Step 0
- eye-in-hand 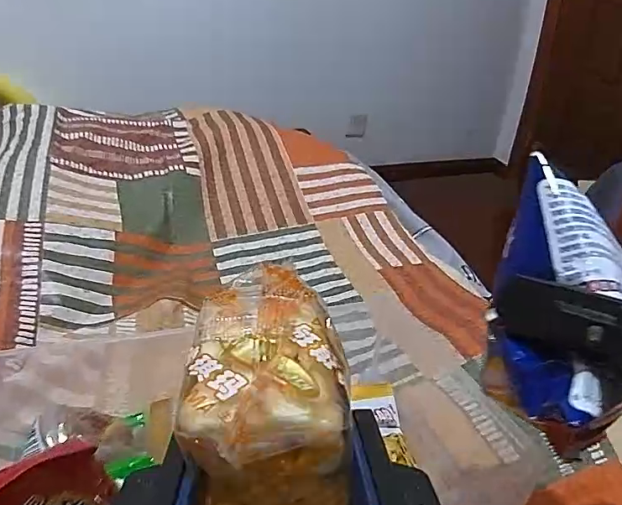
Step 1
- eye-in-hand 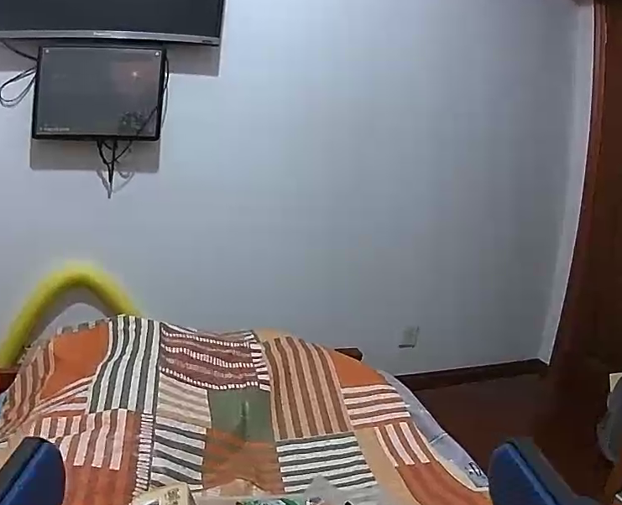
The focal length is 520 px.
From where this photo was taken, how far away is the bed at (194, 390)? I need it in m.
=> 0.78 m or so.
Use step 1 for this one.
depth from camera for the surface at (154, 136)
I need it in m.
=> Approximately 1.47 m.
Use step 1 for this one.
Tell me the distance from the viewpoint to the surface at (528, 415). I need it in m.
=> Roughly 1.99 m from the viewpoint.
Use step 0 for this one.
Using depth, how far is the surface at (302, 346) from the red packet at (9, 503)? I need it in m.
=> 0.11 m
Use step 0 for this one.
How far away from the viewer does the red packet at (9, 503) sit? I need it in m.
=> The camera is 0.12 m from the red packet at (9, 503).
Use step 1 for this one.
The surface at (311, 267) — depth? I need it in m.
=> The depth is 1.85 m.
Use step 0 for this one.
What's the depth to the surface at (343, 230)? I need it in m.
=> Depth: 0.60 m.
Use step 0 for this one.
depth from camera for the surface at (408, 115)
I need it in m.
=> The depth is 1.99 m.
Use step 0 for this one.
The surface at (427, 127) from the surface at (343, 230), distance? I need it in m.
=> Roughly 1.62 m in a straight line.
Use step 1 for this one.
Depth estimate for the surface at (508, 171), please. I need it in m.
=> It's roughly 2.09 m from the lens.
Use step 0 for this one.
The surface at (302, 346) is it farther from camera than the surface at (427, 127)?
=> no
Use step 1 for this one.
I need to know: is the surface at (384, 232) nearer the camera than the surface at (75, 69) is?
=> no
